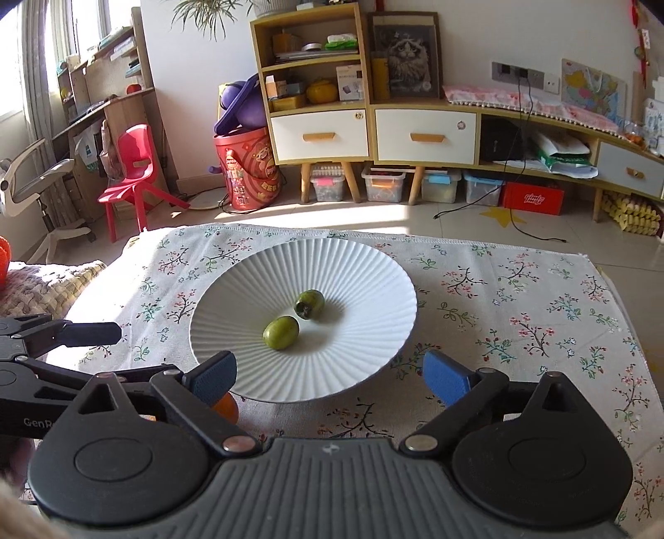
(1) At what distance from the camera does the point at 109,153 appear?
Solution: About 118.9 cm
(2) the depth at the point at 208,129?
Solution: About 137.6 cm
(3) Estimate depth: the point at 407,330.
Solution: About 23.4 cm
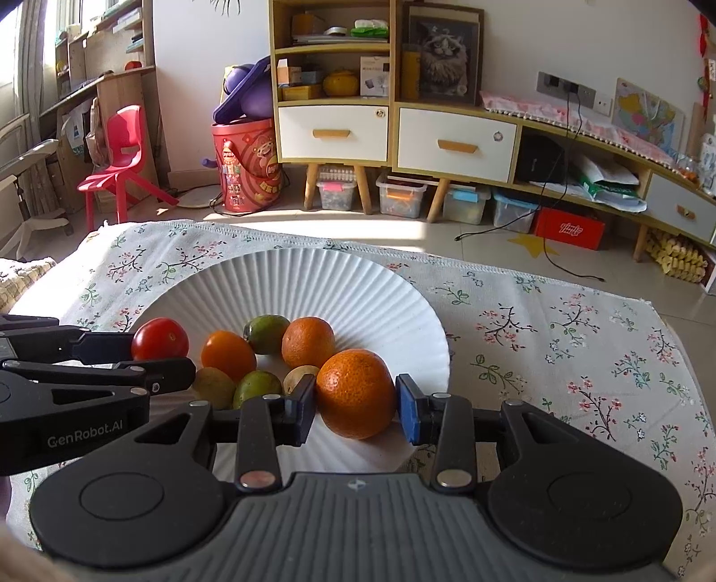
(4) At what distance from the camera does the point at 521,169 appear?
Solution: About 90.9 cm
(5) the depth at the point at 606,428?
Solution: About 17.8 cm
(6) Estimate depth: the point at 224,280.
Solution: About 24.9 cm
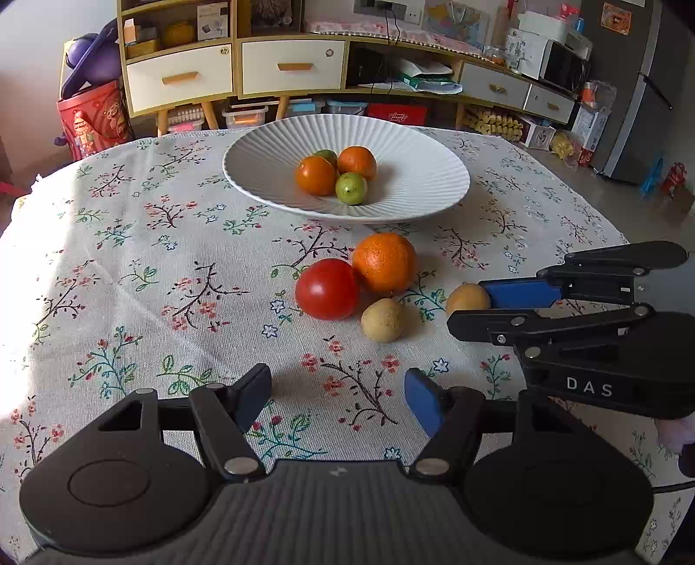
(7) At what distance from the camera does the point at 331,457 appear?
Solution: About 13.8 cm
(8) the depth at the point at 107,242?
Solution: About 21.4 cm
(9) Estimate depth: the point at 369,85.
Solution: About 105.7 cm
